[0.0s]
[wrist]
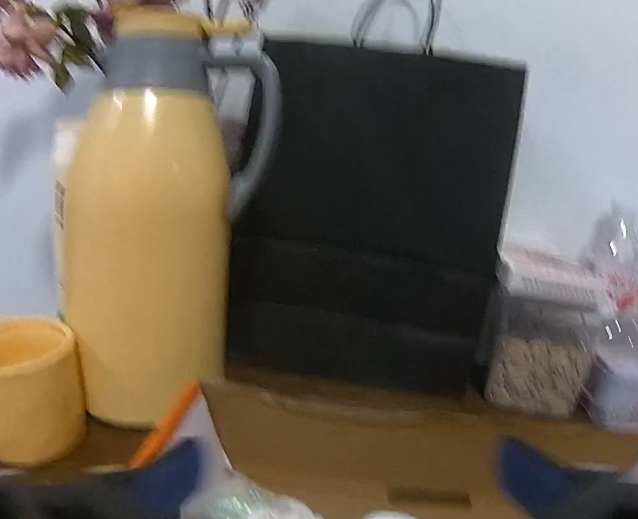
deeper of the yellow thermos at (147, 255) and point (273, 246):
point (273, 246)
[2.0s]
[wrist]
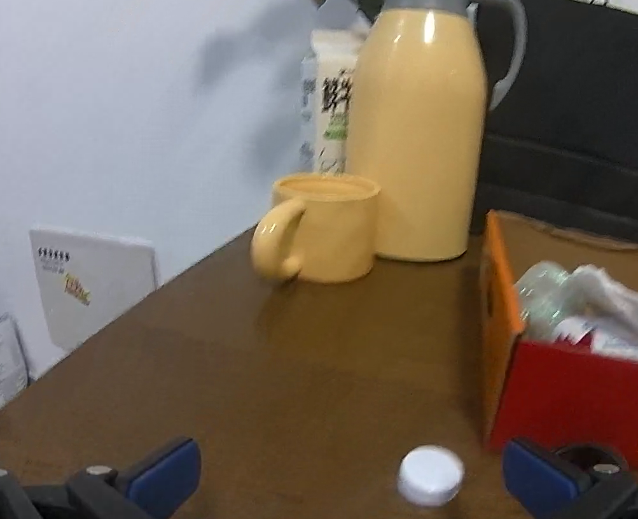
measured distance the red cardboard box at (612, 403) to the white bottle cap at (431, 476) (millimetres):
96
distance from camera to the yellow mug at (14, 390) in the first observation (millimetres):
259
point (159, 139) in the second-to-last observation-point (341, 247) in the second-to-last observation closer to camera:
point (159, 139) in the second-to-last observation
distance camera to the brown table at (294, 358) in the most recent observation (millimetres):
304
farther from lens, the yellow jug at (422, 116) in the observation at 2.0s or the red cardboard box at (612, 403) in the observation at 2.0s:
yellow jug
